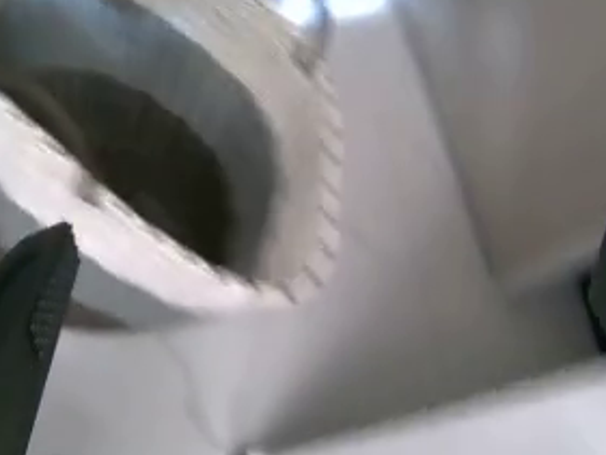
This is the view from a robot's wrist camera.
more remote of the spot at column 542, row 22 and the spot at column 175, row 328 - The spot at column 542, row 22.
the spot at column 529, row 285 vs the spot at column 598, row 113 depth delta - 0.19 m.
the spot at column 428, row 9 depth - 1.46 m.
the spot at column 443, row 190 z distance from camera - 1.41 m.
